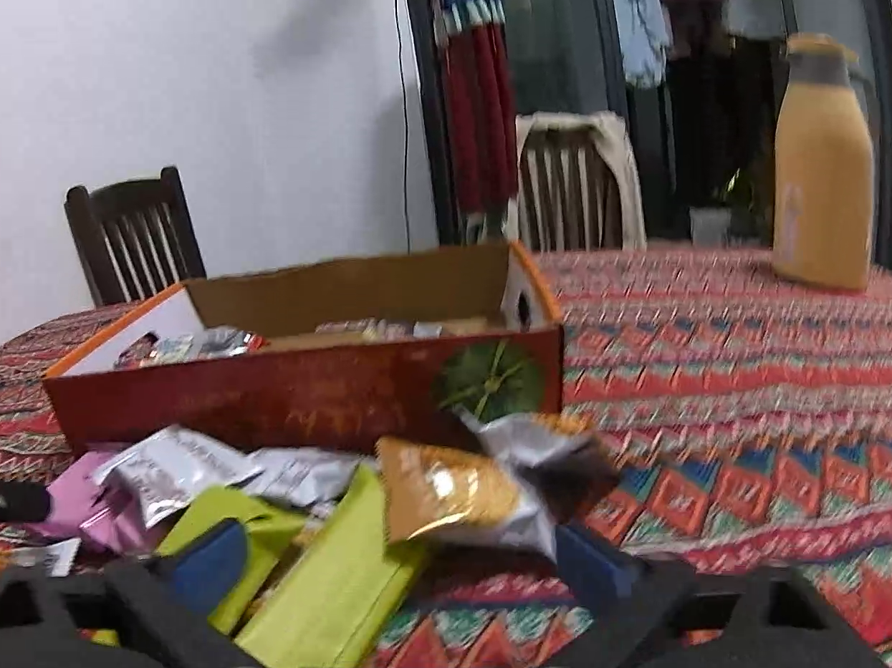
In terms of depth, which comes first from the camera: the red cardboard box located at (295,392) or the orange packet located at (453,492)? the orange packet
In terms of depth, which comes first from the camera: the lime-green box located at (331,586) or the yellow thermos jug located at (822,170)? the lime-green box
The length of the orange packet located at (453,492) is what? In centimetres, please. approximately 6.5 centimetres
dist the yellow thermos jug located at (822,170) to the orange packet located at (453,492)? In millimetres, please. approximately 594 millimetres
